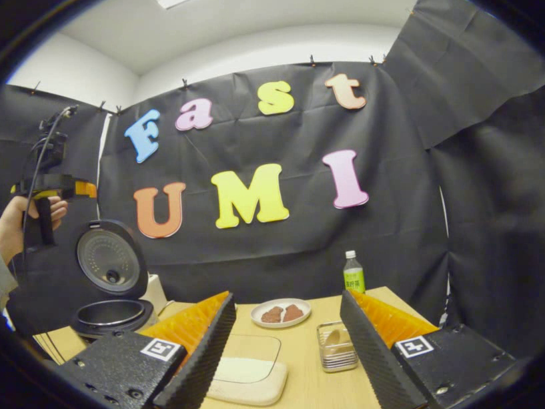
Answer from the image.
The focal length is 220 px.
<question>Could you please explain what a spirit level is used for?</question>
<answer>A spirit level is used to check whether a surface is truly horizontal or vertical.</answer>
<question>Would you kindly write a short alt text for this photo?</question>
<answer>A two-fingered gripper faces a table set with food and a rice cooker, with colourful letters on a black curtain behind.</answer>
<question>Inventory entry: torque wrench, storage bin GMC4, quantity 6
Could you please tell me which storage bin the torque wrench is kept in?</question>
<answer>Bin GMC4</answer>
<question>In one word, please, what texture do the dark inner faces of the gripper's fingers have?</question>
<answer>Ridged</answer>
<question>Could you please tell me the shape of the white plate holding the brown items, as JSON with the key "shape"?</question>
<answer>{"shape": "round"}</answer>
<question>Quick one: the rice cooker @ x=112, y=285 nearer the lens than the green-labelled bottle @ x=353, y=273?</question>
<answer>yes</answer>
